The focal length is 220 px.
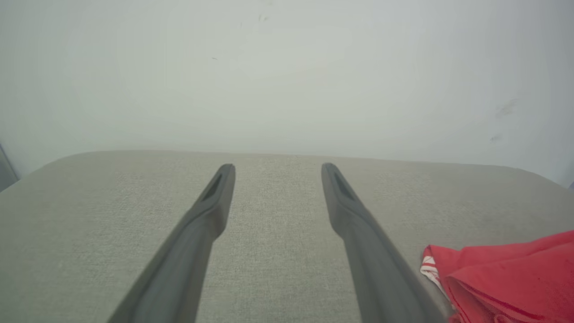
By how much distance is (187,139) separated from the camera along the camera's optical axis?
1.911ft

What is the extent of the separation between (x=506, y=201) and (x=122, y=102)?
82.4 cm

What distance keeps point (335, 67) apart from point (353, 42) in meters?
0.066

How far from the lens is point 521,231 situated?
289 millimetres

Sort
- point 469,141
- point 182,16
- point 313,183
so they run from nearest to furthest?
point 313,183, point 182,16, point 469,141

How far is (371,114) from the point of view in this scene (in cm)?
58.9

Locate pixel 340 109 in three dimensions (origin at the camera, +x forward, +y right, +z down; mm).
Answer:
(576, 143, -120)

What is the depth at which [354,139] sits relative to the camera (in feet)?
2.030

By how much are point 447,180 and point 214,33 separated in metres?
0.559

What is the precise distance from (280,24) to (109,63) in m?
0.400

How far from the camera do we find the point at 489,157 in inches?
26.95

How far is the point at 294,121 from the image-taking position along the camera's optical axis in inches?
22.86

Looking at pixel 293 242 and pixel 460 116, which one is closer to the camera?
pixel 293 242

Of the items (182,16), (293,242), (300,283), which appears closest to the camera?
(300,283)

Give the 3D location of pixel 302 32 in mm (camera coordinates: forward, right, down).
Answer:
(487, 38, -274)

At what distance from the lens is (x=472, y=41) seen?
52.0cm

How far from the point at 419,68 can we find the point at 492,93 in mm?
245

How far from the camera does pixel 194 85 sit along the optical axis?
0.523 metres

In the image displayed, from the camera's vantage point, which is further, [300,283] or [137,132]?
[137,132]

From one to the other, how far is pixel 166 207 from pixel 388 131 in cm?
57.3

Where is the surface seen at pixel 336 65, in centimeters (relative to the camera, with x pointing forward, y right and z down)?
(52.5, 12.0, -21.4)

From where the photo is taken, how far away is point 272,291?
19.8 centimetres
